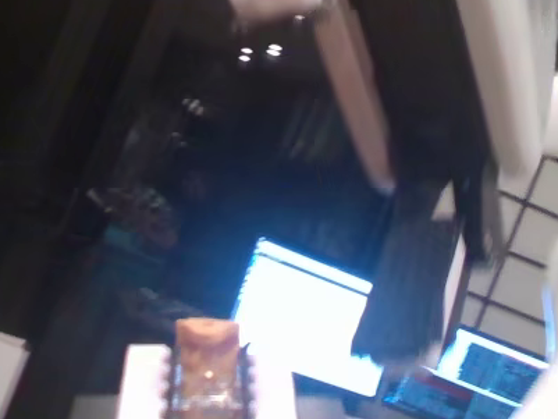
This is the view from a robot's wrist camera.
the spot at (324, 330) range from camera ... 7 feet
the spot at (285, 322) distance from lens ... 7 feet
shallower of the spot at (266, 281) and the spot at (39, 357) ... the spot at (266, 281)
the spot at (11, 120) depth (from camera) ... 8 feet
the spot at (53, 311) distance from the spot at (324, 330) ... 3 feet
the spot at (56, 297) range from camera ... 8 feet
